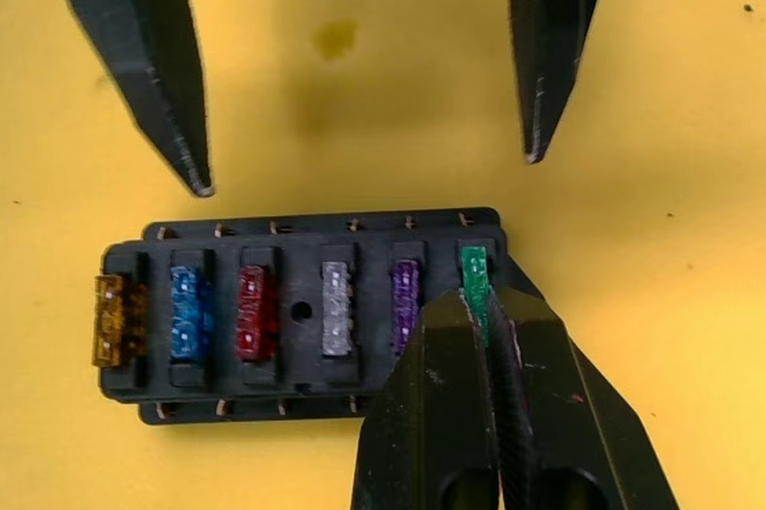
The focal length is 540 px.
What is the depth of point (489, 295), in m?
0.098
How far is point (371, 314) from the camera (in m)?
0.117
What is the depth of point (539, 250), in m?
0.142
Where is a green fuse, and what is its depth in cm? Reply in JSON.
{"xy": [474, 257], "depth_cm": 11.6}
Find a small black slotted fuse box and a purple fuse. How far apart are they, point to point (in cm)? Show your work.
Small black slotted fuse box: pixel (269, 316), depth ≈ 11.5 cm
Purple fuse: pixel (409, 291), depth ≈ 11.4 cm
Gap across the image ≈ 3.0 cm
Depth gap = 11.5 - 11.4 = 0.1 cm
Total distance = √(gap across the image² + depth gap²) = √(3.0² + 0.1²) = 3.0 cm
